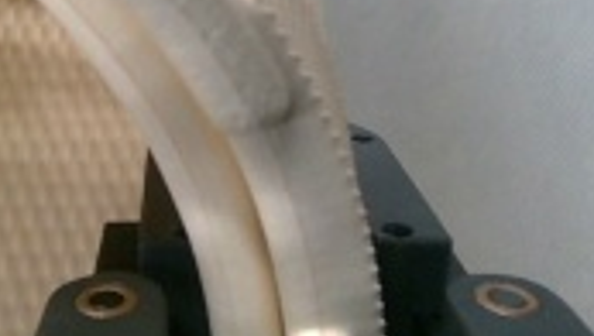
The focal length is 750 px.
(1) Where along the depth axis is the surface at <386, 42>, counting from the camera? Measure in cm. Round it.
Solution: approximately 42 centimetres
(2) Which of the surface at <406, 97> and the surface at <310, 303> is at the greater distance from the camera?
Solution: the surface at <406, 97>
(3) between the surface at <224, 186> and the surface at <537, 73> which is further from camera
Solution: the surface at <537, 73>
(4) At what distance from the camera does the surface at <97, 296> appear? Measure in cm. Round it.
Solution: approximately 7 centimetres
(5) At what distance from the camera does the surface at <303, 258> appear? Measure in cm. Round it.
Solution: approximately 7 centimetres
